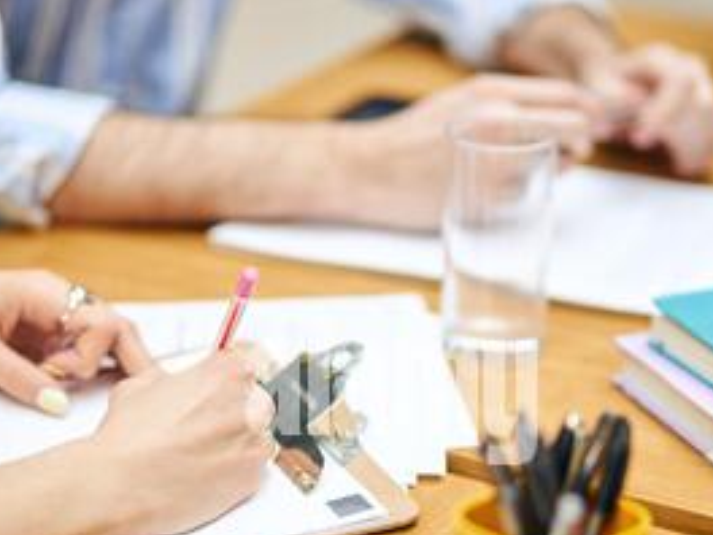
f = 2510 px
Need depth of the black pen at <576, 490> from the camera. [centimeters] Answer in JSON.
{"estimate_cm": 99.2}
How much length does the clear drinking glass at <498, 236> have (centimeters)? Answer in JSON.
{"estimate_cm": 13.0}
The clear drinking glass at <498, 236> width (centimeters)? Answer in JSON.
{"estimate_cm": 6.0}
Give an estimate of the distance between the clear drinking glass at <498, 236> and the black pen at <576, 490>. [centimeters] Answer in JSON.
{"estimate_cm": 43.2}
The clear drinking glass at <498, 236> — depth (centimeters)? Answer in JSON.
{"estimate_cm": 140.3}
